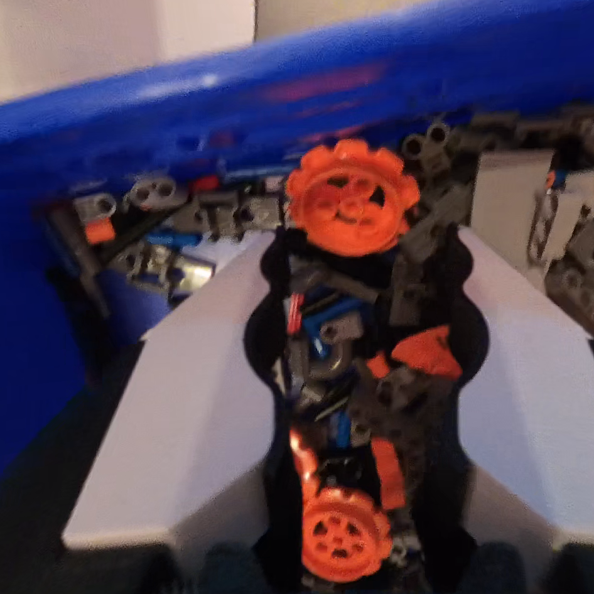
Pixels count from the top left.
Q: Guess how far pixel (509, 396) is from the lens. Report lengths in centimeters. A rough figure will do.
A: Around 8 cm.
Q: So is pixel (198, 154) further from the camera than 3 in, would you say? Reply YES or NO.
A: YES
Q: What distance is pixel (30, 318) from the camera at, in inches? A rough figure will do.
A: I'd estimate 7 in.
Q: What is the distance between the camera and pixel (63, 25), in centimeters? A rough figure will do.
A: 17 cm from the camera.
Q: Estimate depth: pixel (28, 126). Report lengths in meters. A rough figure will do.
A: Around 0.08 m.
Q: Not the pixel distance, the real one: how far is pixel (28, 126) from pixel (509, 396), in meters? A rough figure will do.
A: Around 0.08 m.
